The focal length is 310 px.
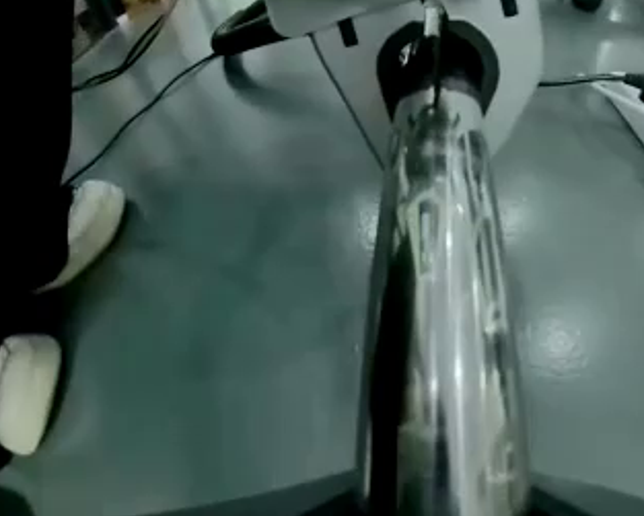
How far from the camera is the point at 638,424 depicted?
105mm

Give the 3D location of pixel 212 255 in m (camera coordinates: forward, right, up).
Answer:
(0.329, -0.109, 0.004)

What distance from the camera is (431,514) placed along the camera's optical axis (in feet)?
0.27

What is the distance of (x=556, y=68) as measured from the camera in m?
0.35

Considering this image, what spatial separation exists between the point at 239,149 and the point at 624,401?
478 mm

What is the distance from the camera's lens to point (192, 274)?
1.074 feet

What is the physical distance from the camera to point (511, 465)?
0.08 m

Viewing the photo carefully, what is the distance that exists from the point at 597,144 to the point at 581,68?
0.22 metres

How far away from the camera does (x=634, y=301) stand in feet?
0.48

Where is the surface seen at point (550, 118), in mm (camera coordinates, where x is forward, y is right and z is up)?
(288, 246, 179)

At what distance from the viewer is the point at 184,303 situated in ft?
1.02

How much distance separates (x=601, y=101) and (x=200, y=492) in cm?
60.2

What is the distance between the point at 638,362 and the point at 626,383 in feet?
0.06

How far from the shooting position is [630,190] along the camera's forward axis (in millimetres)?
197

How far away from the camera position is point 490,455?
0.08 meters

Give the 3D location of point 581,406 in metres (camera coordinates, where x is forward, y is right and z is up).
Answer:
(0.130, 0.154, -0.090)
